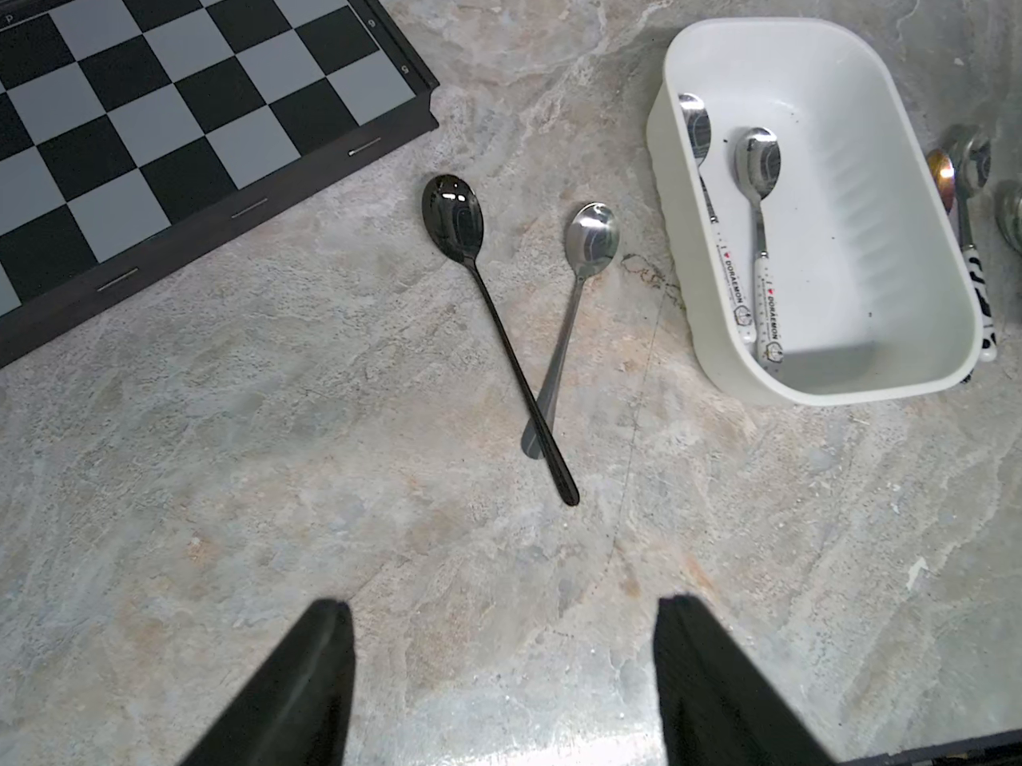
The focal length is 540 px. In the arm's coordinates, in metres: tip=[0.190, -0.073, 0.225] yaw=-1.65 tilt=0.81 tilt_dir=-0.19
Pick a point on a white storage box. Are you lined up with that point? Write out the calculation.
White storage box: pixel (869, 278)
Going straight down, the gripper lands at: (461, 550)
Offset right in the image ~ 0.283 m
Offset up in the image ~ 0.166 m
Image right, in the arm's axes = (cos(yaw), sin(yaw)) = (cos(-1.65), sin(-1.65)) = (-0.079, -0.997)
Image up, in the arm's axes = (-sin(yaw), cos(yaw)) = (0.997, -0.079)
Move = offset right * image right + offset up * image up = 0.283 * (-0.079, -0.997) + 0.166 * (0.997, -0.079) = (0.143, -0.295) m
Goal = tip + move = (0.190, -0.073) + (0.143, -0.295) = (0.333, -0.368) m
Length of the move = sqrt(0.143**2 + (-0.295)**2) = 0.328 m
Lined up (within 0.02 m)? 0.328 >= 0.02, so no
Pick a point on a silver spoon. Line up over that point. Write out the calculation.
Silver spoon: pixel (592, 235)
Going straight down, the gripper lands at: (461, 550)
Offset right in the image ~ 0.079 m
Offset up in the image ~ 0.179 m
Image right, in the arm's axes = (cos(yaw), sin(yaw)) = (cos(-1.65), sin(-1.65)) = (-0.079, -0.997)
Image up, in the arm's axes = (-sin(yaw), cos(yaw)) = (0.997, -0.079)
Move = offset right * image right + offset up * image up = 0.079 * (-0.079, -0.997) + 0.179 * (0.997, -0.079) = (0.172, -0.093) m
Goal = tip + move = (0.190, -0.073) + (0.172, -0.093) = (0.362, -0.166) m
Length of the move = sqrt(0.172**2 + (-0.093)**2) = 0.196 m
Lined up already (within 0.02 m)? 0.196 >= 0.02, so no
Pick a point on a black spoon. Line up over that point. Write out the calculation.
Black spoon: pixel (448, 204)
Going straight down, the gripper lands at: (461, 550)
Offset right in the image ~ -0.014 m
Offset up in the image ~ 0.191 m
Image right, in the arm's axes = (cos(yaw), sin(yaw)) = (cos(-1.65), sin(-1.65)) = (-0.079, -0.997)
Image up, in the arm's axes = (-sin(yaw), cos(yaw)) = (0.997, -0.079)
Move = offset right * image right + offset up * image up = -0.014 * (-0.079, -0.997) + 0.191 * (0.997, -0.079) = (0.192, -0.001) m
Goal = tip + move = (0.190, -0.073) + (0.192, -0.001) = (0.382, -0.074) m
Length of the move = sqrt(0.192**2 + (-0.001)**2) = 0.192 m
Lined up already (within 0.02 m)? 0.192 >= 0.02, so no
